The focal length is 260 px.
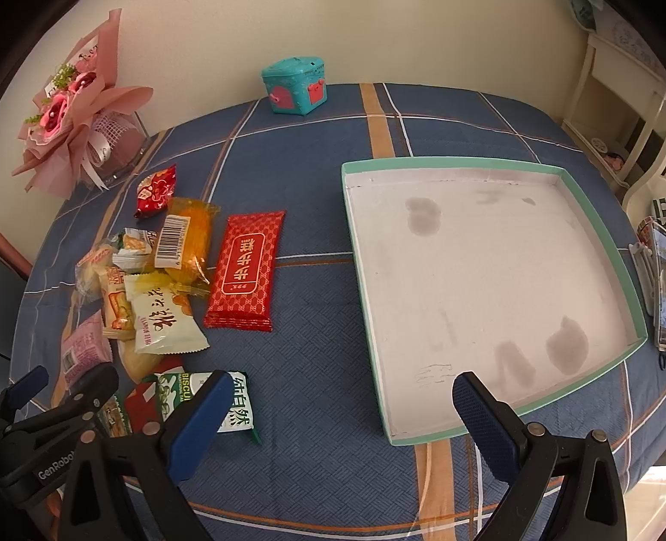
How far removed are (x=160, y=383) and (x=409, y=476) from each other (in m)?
0.17

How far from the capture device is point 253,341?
0.623 feet

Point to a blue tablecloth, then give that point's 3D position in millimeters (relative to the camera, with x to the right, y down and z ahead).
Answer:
[315, 336], at (-13, 48, 187)

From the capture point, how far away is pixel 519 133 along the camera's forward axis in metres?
0.31

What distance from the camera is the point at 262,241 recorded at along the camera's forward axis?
22.5cm

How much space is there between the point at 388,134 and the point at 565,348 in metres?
0.31

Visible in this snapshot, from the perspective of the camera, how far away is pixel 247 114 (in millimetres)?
389

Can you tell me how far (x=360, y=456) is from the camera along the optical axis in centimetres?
14.0

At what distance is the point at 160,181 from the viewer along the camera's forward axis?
0.26 m

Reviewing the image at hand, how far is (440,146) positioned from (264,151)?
22.1 cm

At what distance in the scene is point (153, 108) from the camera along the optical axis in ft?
1.28

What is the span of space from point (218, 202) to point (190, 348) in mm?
168

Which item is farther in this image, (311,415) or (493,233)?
(493,233)

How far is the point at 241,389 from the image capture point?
155 millimetres

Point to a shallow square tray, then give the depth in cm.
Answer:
(485, 288), 18.8 cm

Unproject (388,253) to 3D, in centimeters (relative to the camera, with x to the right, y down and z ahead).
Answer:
(4.5, -1.4, 21.2)

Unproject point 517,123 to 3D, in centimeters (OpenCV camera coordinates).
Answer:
(31.9, -27.1, 32.5)

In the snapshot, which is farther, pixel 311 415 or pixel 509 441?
pixel 311 415

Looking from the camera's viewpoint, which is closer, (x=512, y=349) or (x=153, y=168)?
(x=512, y=349)
